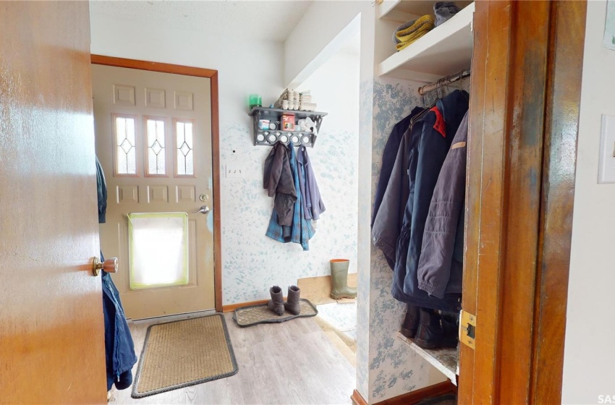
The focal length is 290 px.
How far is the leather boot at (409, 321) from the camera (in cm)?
140.5
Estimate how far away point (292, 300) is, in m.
2.53
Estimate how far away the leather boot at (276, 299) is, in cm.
251.0
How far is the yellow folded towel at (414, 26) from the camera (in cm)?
116.2
